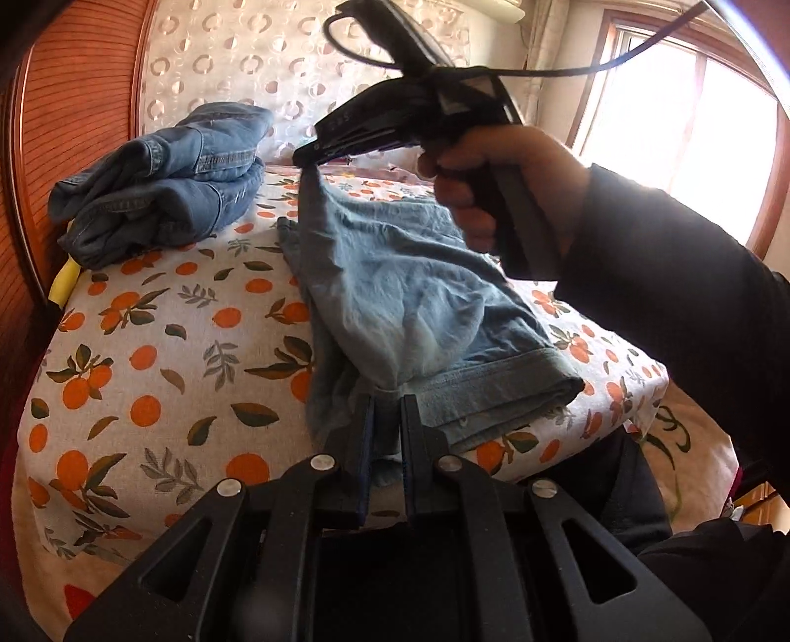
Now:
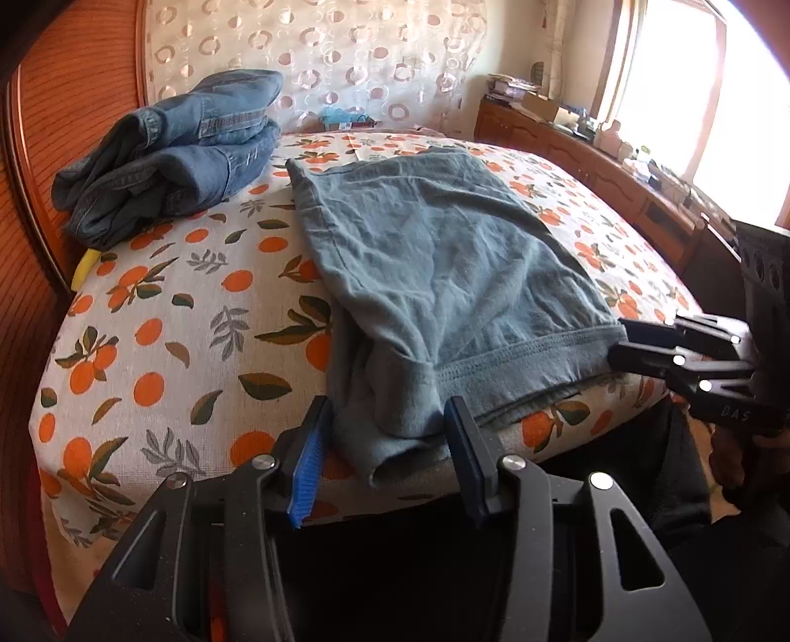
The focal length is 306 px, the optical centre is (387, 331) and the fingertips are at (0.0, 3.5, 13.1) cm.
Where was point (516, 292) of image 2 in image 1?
[475, 330]
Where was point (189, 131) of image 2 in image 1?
[187, 165]
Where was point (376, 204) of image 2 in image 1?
[352, 252]
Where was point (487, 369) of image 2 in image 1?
[442, 388]
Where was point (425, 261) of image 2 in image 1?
[396, 305]
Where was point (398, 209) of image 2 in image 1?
[371, 257]
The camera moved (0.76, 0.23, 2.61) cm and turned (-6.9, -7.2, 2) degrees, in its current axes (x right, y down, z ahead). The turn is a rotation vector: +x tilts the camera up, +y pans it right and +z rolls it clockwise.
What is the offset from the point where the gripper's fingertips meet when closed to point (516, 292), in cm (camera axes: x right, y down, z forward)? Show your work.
Match in image 1: (475, 330)
Lens distortion: small
Without the rotation = (475, 330) rotated by (6.9, 7.2, -2) degrees = (519, 288)
Shift in y = 288 - 292 = -4 px, too small to triangulate
Depth ≈ 17.7 cm
Right of the camera ≈ 8.0 cm
Down from the camera ≈ -2.4 cm
From the fingertips = (right, down, depth) - fingertips = (8.0, -2.4, 17.7) - (0.0, 3.5, 13.1) = (8.0, -5.9, 4.6) cm
Between the fingers? no
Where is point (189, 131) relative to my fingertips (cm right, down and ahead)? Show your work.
Match in image 1: (187, 165)
Lens distortion: too large to triangulate
Depth ≈ 16.7 cm
Right of the camera ≈ -16.0 cm
Down from the camera ≈ -16.2 cm
From the fingertips = (right, down, depth) - fingertips = (-16.0, -16.2, 16.7) - (0.0, 3.5, 13.1) = (-16.0, -19.7, 3.6) cm
Between the fingers? no
